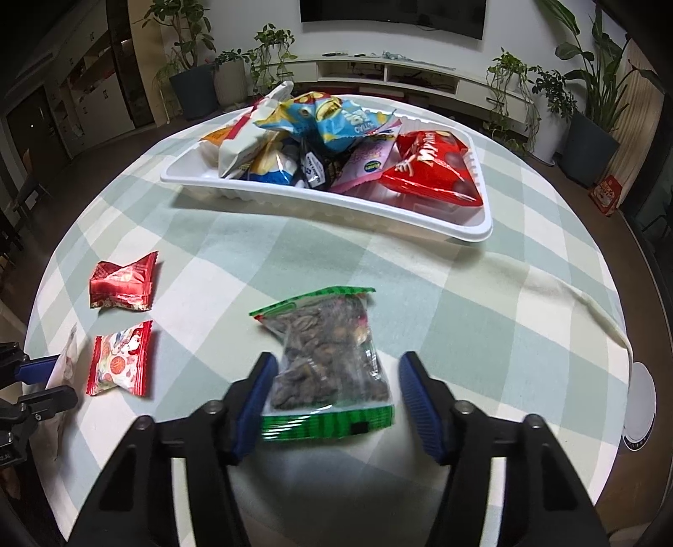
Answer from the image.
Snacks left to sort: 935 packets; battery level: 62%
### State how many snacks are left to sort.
There are 935 packets left to sort.

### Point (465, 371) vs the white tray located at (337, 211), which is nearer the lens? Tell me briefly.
Point (465, 371) sits closer.

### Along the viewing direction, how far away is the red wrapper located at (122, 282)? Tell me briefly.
13.5 centimeters or so.

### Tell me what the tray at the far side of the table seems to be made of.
It seems to be made of white plastic.

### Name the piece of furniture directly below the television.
A long white cabinet

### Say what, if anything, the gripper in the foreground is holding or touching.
The gripper's jaws are open around a clear packet with green edges, but they don't clearly appear to be gripping it.

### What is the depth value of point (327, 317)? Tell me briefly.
11.9 centimeters from the camera.

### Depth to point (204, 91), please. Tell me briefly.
About 148.1 centimeters.

